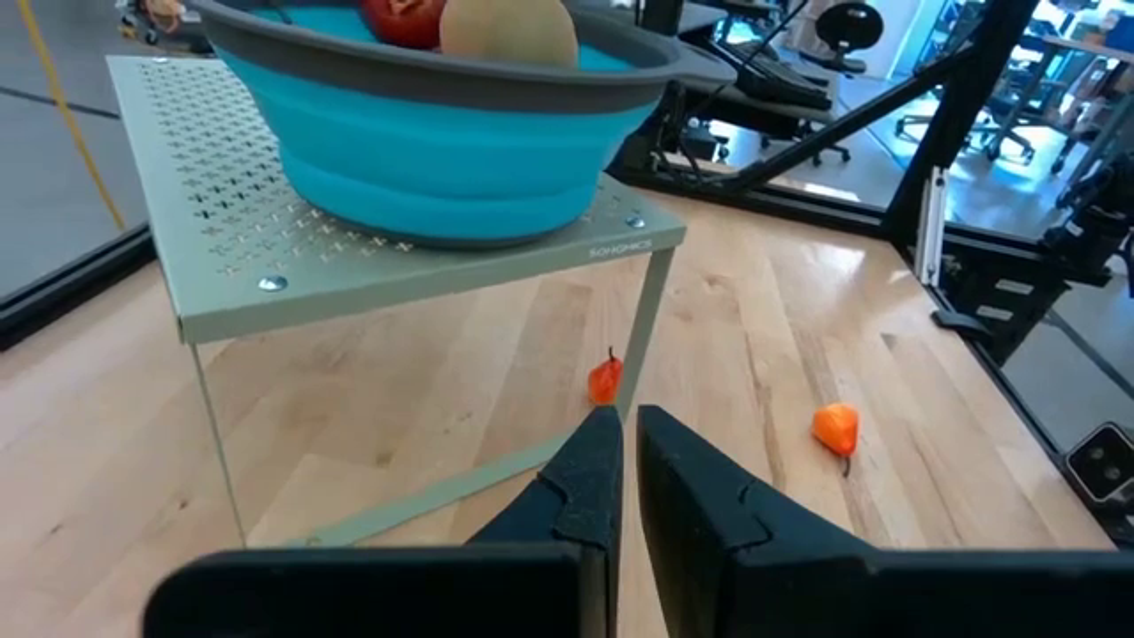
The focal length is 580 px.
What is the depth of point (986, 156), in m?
4.326
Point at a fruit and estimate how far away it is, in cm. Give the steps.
Location: (493, 29)
Edge pixels: (442, 33), (574, 33)
Apparent size = 574 - 442 = 132 px
Real size ≈ 5.1 cm
Depth = focal length × real size / apparent size = 580 × 5.1 / 132 = 22.4 cm
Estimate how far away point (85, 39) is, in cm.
370.0
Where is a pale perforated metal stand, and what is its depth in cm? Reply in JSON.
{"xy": [270, 268], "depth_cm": 20.7}
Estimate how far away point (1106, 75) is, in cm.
413.7
